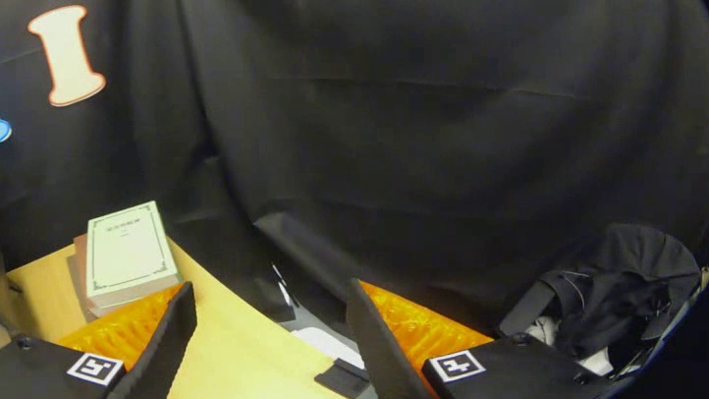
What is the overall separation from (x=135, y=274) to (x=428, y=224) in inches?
26.57

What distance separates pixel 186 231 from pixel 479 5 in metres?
1.048

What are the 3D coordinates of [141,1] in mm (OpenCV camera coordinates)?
(-511, -573, 509)

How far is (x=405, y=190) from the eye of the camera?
770 mm

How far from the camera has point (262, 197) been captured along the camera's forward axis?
2.975 feet

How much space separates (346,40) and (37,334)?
3.158 ft

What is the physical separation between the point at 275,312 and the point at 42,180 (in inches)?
46.48

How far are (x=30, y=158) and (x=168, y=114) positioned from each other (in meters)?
0.402

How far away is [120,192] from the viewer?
64.8cm

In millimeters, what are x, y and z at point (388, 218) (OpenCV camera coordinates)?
(91, 58, 831)

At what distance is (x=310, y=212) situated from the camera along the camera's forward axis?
2.936 ft

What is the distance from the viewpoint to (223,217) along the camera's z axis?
0.961 metres

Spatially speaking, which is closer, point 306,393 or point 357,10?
point 306,393

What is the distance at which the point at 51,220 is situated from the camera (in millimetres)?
495

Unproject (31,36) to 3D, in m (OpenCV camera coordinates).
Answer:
(-0.680, -0.390, 0.312)

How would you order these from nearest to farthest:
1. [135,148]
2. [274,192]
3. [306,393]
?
[306,393] → [135,148] → [274,192]

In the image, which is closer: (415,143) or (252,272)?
(415,143)

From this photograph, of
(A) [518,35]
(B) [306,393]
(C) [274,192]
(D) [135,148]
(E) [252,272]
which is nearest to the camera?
(B) [306,393]

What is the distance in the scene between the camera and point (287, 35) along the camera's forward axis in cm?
61.5

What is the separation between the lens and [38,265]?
1.484 ft

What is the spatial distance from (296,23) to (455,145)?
47.3 cm

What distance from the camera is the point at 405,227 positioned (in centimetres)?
83.2

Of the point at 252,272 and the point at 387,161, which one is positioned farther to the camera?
the point at 252,272
